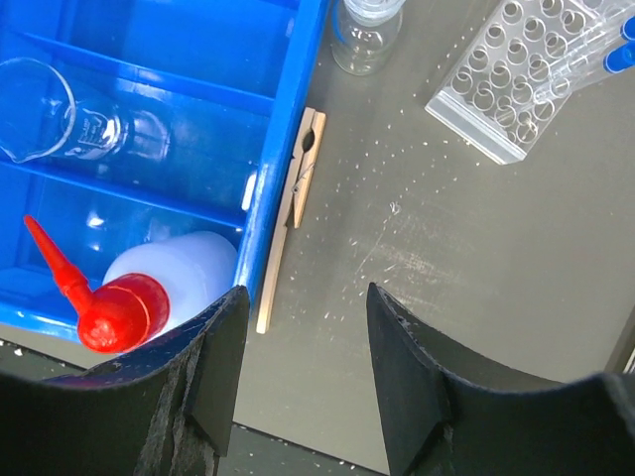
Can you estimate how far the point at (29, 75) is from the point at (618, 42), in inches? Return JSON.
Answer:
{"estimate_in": 14.5}
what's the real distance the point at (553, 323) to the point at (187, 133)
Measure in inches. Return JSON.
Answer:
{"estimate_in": 13.0}
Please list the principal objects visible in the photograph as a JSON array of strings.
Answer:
["blue compartmented tray", "clear beaker", "white bottle with red nozzle cap", "wooden clamp", "clear glass jar", "white rack with holes", "clear tubes with blue caps", "black gripper fingers"]
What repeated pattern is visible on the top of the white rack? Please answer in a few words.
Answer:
A grid of round holes
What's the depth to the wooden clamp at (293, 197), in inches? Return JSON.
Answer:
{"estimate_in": 11.7}
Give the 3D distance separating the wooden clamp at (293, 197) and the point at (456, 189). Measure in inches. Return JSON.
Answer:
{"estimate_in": 5.1}
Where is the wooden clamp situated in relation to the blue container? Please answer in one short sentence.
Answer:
The wooden clamp is next to the blue container, along its outer side.
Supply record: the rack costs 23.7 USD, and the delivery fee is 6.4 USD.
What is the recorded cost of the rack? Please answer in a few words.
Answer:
23.7 USD
